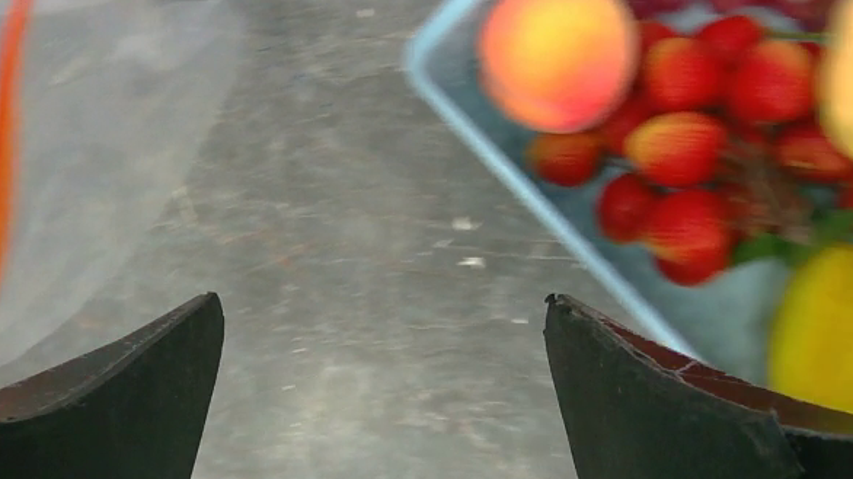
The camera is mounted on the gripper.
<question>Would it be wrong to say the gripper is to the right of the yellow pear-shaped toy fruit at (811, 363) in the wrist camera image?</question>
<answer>yes</answer>
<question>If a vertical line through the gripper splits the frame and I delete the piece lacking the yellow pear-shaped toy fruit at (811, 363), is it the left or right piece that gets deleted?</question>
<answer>left</answer>
